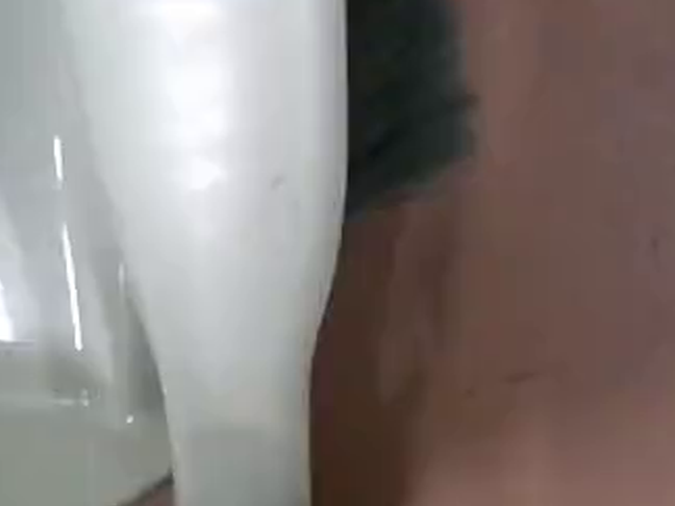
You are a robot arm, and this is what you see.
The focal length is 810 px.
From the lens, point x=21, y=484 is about 16 centimetres away.
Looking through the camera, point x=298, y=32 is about 11 centimetres away.
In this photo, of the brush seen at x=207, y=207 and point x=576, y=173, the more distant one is point x=576, y=173.
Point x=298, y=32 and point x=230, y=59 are 1 centimetre apart.
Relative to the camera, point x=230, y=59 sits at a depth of 11 centimetres.
